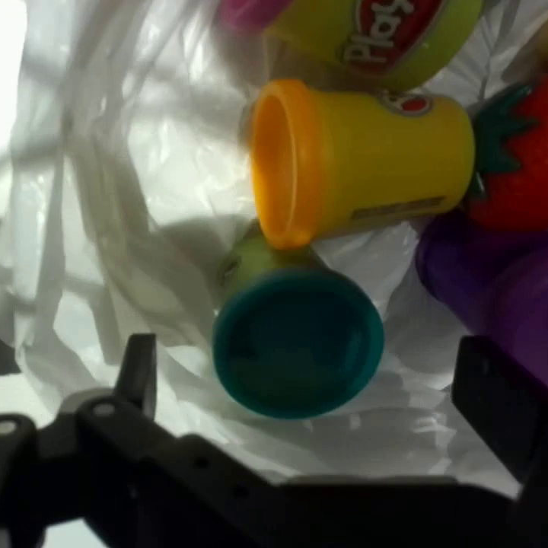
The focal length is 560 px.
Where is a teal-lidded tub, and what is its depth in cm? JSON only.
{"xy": [297, 346], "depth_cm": 16.7}
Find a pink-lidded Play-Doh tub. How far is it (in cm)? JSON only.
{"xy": [390, 35], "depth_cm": 14.3}
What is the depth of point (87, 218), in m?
0.157
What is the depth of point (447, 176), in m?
0.161
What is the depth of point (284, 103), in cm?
15.6
